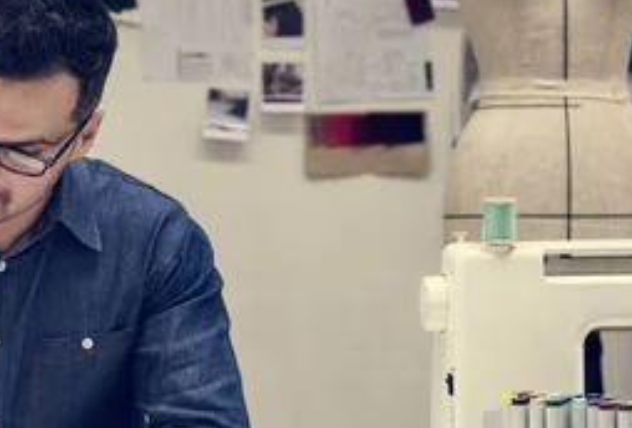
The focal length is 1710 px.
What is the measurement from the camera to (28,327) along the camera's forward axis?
2.23m

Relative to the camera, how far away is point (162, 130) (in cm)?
378

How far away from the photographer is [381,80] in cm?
383

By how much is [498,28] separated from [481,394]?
1072mm

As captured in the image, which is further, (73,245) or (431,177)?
(431,177)

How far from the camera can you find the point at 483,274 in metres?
2.07

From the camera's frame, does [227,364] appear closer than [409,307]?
Yes

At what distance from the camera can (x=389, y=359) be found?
3.89m

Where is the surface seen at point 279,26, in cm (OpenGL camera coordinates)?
(-8, 42, -379)

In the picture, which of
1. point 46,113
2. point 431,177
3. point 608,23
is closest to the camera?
point 46,113

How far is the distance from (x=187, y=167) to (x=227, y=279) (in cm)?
27

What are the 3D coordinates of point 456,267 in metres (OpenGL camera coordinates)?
(0.17, -0.06, -2.08)

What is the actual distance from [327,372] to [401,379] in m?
0.17

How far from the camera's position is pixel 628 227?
290 cm

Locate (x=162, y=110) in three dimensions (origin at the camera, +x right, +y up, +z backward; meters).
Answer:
(-0.34, 0.23, -3.77)

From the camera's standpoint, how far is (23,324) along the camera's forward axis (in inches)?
87.6

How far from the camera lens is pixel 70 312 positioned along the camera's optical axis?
224 centimetres

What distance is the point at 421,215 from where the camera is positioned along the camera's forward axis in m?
3.87

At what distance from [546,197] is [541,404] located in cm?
102

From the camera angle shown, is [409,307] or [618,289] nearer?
[618,289]

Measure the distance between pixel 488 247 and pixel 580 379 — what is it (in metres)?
0.20

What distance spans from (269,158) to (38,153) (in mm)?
1749

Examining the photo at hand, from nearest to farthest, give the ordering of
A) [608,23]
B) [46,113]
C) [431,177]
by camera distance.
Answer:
[46,113]
[608,23]
[431,177]
